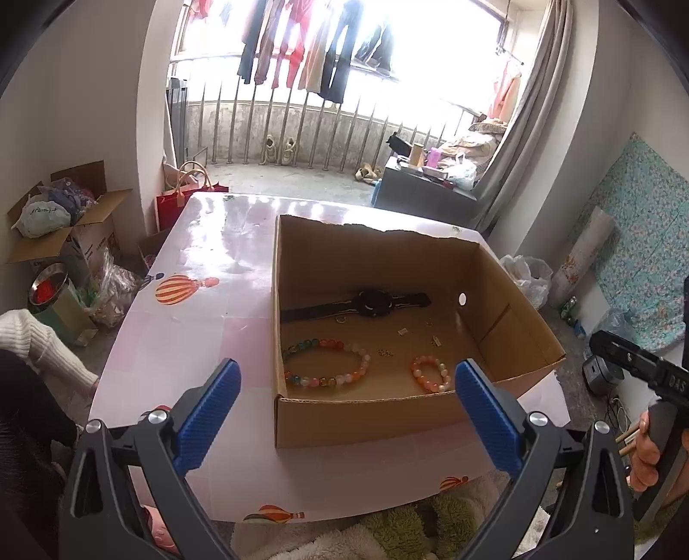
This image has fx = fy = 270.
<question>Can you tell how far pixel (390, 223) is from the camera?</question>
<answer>Its depth is about 63.9 cm.</answer>
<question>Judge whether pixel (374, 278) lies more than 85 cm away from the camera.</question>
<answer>No</answer>
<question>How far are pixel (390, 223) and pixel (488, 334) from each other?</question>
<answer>approx 38.1 cm</answer>
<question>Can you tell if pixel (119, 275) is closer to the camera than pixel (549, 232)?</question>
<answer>Yes</answer>
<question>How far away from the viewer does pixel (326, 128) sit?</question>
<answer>It's roughly 211.5 cm from the lens.</answer>
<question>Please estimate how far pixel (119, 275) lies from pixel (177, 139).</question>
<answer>Roughly 103.6 cm in a straight line.</answer>
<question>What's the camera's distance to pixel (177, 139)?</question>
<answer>About 121.9 cm.</answer>
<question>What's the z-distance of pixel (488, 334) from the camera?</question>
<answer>I'd say 35.4 cm.</answer>
